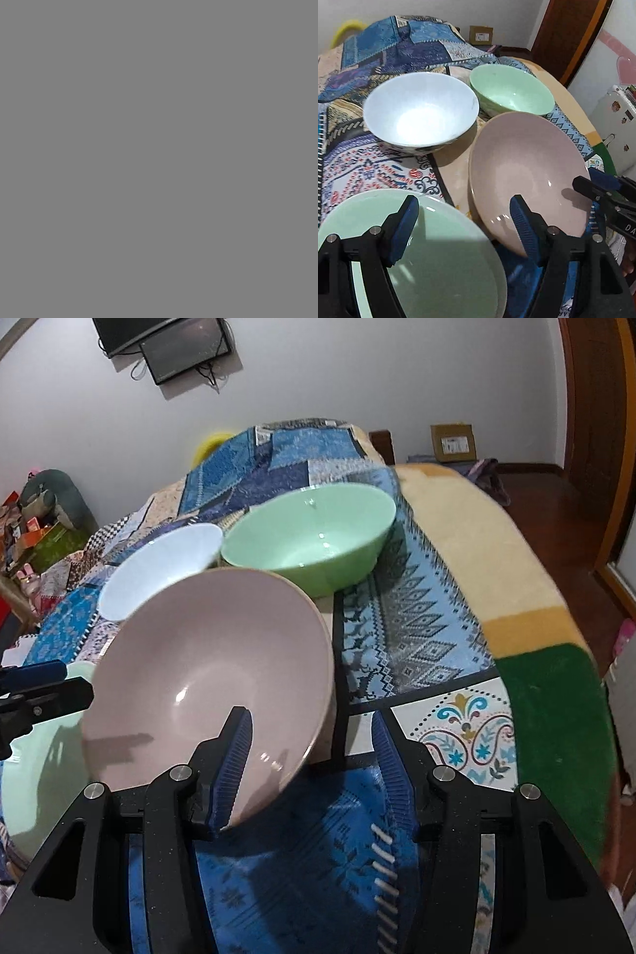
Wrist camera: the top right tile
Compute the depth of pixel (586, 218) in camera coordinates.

148 millimeters

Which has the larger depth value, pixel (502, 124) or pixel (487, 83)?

pixel (487, 83)

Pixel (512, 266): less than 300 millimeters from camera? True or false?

true

